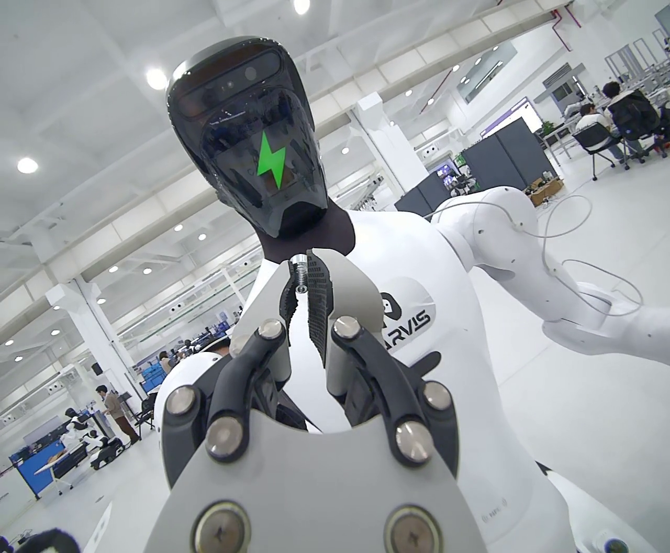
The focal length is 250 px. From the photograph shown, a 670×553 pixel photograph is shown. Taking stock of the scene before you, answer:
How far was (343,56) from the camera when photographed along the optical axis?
4.49 metres

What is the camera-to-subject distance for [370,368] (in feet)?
0.24

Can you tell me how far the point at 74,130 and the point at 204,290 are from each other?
4.06 meters

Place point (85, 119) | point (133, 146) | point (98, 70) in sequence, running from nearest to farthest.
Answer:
point (98, 70) → point (85, 119) → point (133, 146)

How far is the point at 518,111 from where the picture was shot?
18.270 ft

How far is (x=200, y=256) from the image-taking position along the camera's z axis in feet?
21.22

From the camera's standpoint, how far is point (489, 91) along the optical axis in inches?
241.69

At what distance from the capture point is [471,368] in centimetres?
26.9

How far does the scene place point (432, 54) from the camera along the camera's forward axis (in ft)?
16.71

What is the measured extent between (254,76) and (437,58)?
690.0 cm

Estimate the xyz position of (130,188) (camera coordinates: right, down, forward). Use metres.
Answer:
(-3.491, -1.375, 4.510)

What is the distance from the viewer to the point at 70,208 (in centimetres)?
411.3

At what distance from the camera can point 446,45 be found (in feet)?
16.77

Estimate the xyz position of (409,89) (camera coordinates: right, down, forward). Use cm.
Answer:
(195.2, -389.9, 543.7)

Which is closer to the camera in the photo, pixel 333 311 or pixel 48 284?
pixel 333 311

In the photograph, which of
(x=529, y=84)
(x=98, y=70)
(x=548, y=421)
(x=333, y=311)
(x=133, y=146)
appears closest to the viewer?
(x=333, y=311)

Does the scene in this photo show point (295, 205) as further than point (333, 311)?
Yes

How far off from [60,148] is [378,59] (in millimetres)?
5593

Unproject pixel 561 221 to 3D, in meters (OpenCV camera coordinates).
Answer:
(2.878, -0.507, 2.797)

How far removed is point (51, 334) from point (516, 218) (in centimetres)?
829.8

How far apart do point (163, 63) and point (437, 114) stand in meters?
6.51

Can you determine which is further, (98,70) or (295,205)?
(98,70)

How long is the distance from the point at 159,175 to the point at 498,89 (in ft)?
26.77
